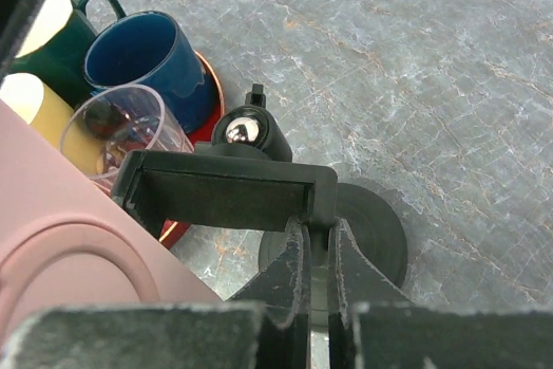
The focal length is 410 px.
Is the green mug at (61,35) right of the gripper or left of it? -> Left
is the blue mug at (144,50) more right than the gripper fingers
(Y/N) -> N
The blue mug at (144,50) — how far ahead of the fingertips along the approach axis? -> Approx. 26.0cm
